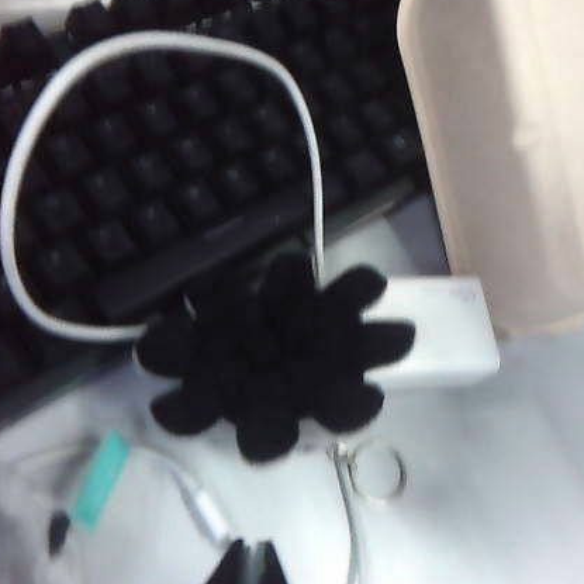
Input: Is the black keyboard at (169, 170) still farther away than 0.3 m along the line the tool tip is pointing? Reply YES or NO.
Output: NO
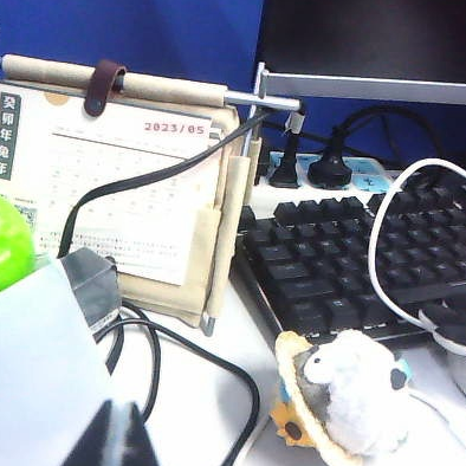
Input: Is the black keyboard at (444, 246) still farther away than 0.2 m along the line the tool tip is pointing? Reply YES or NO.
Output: YES
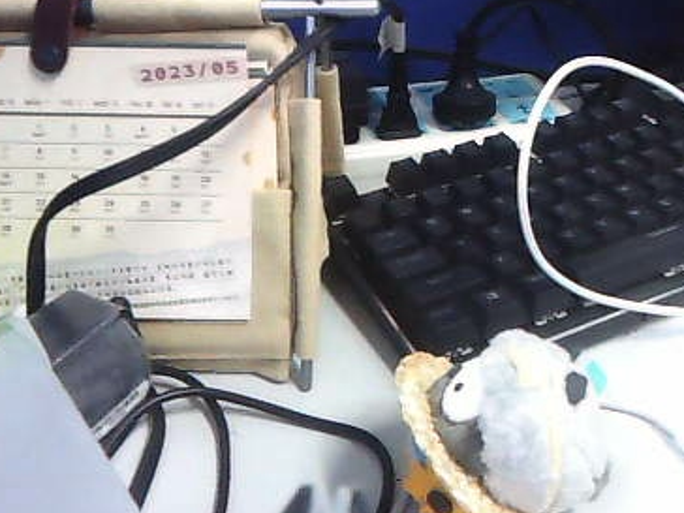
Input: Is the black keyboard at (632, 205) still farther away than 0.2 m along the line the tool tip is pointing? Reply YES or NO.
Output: YES
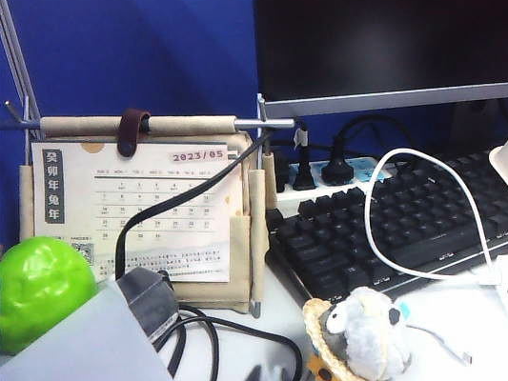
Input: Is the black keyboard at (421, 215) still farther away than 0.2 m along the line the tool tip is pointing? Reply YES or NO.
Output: YES
